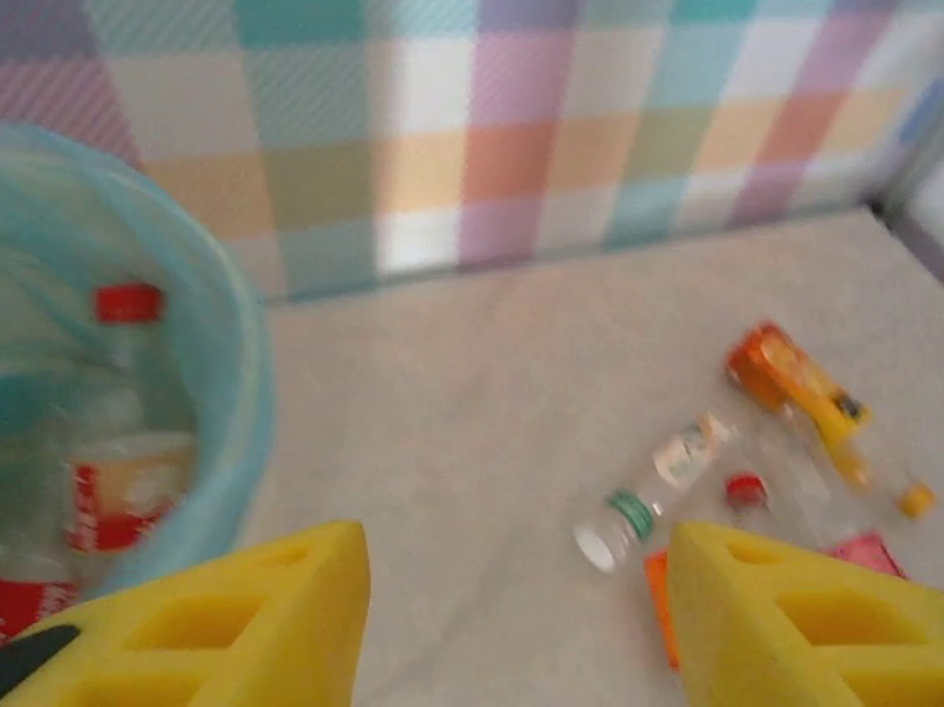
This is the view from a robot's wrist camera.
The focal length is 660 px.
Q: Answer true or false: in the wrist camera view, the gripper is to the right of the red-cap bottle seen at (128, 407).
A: true
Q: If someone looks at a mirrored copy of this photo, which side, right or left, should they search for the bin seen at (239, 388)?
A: right
